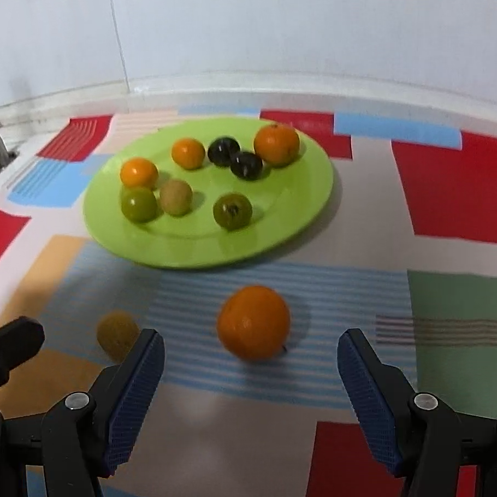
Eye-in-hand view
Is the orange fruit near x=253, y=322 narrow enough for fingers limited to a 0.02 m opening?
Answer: No.
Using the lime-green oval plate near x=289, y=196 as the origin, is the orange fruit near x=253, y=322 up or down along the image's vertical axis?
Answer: Down.
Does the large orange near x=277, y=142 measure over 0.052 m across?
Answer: No.
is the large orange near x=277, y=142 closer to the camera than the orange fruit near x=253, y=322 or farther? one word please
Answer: Farther.
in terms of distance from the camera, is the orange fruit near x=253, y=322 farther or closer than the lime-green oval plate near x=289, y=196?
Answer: Closer.
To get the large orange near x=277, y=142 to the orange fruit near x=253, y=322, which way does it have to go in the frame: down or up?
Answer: Down.
